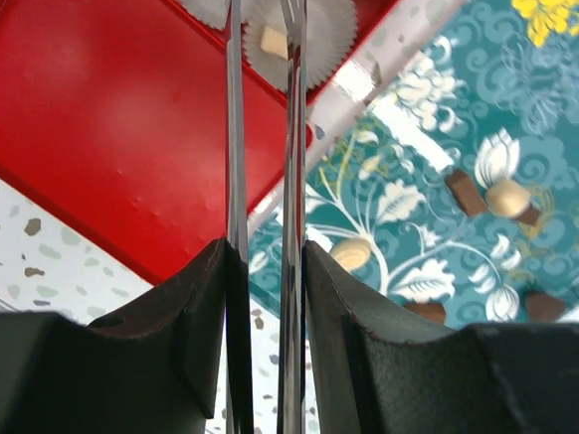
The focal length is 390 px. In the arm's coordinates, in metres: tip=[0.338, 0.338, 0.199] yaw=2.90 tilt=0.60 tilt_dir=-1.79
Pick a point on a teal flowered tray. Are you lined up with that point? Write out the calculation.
Teal flowered tray: at (482, 103)
Where the gripper would land if lowered vertically: (269, 164)
Gap right in the image ≈ 0.167 m
Gap up in the image ≈ 0.050 m
Image right, in the arm's axes = (cos(yaw), sin(yaw)) = (cos(2.90), sin(2.90)) = (-0.971, 0.239)
Image up, in the arm's axes = (-sin(yaw), cos(yaw)) = (-0.239, -0.971)
Move = gap right * image right + gap up * image up = 0.167 * (-0.971, 0.239) + 0.050 * (-0.239, -0.971) = (-0.174, -0.009) m
Goal = tip + move = (0.338, 0.338) + (-0.174, -0.009) = (0.164, 0.329) m
Distance to move = sqrt((-0.174)^2 + (-0.009)^2) = 0.174 m
Lined up (within 0.02 m)? 0.174 >= 0.02, so no
